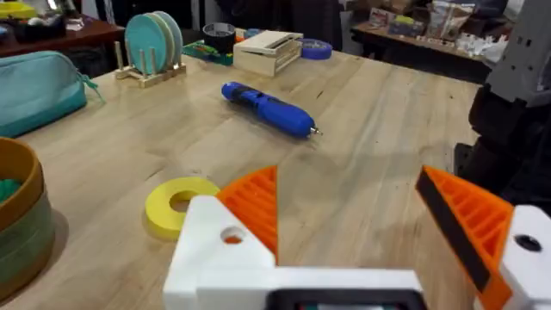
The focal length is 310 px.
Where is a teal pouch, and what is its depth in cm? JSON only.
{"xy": [40, 87], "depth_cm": 49.0}
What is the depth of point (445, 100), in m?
0.710
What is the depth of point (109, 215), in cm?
36.3
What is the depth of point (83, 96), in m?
0.556
